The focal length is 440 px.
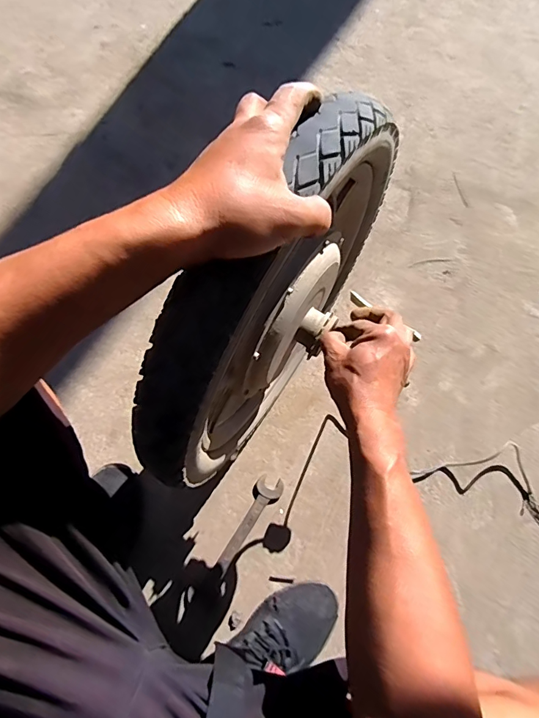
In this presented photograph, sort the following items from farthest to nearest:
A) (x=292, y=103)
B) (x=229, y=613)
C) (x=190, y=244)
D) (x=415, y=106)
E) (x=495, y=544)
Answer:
1. (x=415, y=106)
2. (x=495, y=544)
3. (x=229, y=613)
4. (x=292, y=103)
5. (x=190, y=244)

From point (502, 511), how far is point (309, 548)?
0.350 meters

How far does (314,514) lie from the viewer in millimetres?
701

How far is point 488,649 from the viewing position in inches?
27.36

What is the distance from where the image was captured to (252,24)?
2.732 feet

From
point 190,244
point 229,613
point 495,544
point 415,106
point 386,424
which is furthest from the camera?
point 415,106

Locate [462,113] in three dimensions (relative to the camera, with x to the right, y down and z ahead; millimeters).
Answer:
(405, -513, 914)

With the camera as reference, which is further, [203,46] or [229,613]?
[203,46]

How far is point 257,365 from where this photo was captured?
45.9cm

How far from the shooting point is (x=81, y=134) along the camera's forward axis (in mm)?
785

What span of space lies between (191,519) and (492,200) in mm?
833

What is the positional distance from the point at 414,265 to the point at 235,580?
63.1 cm

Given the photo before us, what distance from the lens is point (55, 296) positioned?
231 millimetres

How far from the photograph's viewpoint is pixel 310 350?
0.498 meters

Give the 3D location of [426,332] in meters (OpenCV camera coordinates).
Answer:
(0.291, -0.049, 0.811)

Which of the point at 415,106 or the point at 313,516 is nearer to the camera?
the point at 313,516

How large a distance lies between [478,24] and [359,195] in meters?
0.785

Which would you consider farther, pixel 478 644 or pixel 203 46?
pixel 203 46

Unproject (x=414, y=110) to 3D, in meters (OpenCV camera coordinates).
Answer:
(0.300, -0.513, 0.902)

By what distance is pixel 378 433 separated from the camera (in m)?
0.402

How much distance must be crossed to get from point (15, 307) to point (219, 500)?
1.733 feet

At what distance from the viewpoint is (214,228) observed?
25.0 cm

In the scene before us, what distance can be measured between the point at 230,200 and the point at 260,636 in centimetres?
57.1
